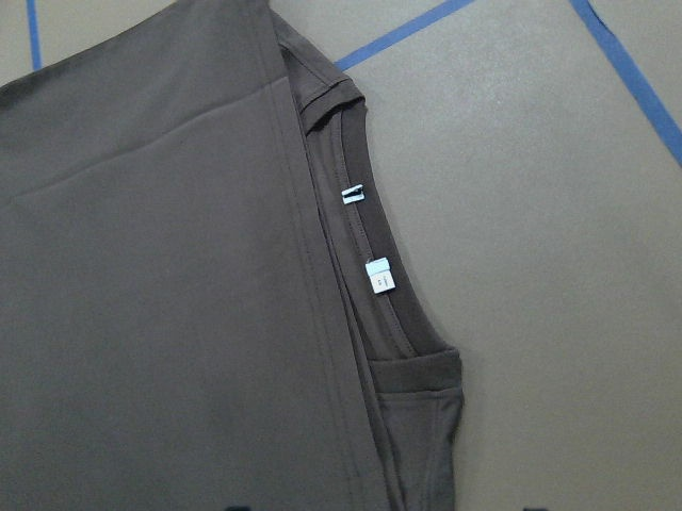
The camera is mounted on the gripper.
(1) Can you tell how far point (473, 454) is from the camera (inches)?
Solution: approx. 9.7in
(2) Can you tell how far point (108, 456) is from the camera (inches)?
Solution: approx. 12.3in
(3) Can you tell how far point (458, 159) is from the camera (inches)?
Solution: approx. 11.3in
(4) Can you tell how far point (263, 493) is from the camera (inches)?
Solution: approx. 10.7in
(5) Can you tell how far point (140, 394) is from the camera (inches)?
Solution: approx. 12.5in
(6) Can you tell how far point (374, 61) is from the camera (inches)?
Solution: approx. 12.7in
